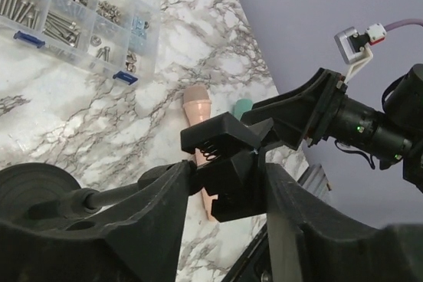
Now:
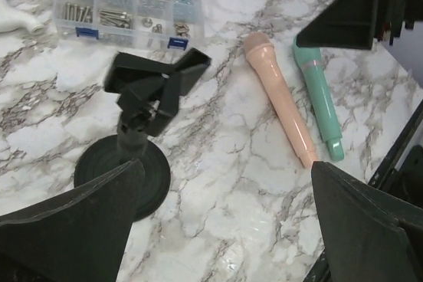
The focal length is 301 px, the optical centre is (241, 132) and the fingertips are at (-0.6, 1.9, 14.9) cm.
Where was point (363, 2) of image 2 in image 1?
[302, 114]
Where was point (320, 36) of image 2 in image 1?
[263, 122]
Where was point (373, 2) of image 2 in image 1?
[309, 118]
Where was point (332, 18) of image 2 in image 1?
[277, 114]
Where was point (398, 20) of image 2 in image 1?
[320, 133]
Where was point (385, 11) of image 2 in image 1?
[316, 127]
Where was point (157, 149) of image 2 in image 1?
[77, 185]
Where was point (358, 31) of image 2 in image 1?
[292, 134]
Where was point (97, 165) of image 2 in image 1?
[7, 197]
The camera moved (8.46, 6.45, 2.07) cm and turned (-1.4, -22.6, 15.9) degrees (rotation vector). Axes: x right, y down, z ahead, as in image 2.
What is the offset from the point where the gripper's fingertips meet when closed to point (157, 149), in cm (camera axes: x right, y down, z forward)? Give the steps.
In image 1: (77, 185)
Lens distortion: small
Corrected for the turn = (77, 185) rotated by (1.4, 22.6, -15.9) degrees = (225, 195)
Shift in x = 225 − 157 = 68 px
Pixels from centre = 225 − 241 = -16 px
Depth = (focal length × move right − pixels from centre × move ahead) ÷ shift = (301 × 8.46 − (-16) × 2.07) ÷ 68 = (2546.46 − (-33.12)) ÷ 68 = 2579.58 ÷ 68 = 37.9 cm
Right of the camera = (x − centre x) × depth ÷ focal length = (157 − 241) × 37.9 ÷ 301 = -10.6 cm
Down from the camera = (y − centre y) × depth ÷ focal length = (149 − 132) × 37.9 ÷ 301 = 2.1 cm
Offset = (right, down, depth) − fingertips = (-10.6, 2.1, 37.9) − (-0.6, 1.9, 14.9) = (-10.0, 0.2, 23.0) cm
Would closing now pinch that exact spot? no
